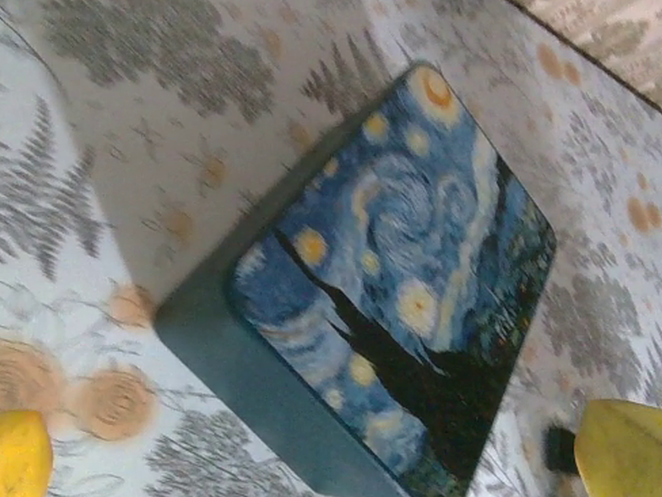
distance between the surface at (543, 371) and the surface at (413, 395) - 0.22 meters
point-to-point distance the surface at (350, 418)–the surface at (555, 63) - 0.48 meters
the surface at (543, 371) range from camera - 0.39 meters
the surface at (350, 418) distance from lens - 0.18 meters
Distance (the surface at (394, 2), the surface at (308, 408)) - 0.32 meters
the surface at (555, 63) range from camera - 0.53 meters
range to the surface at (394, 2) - 0.39 meters
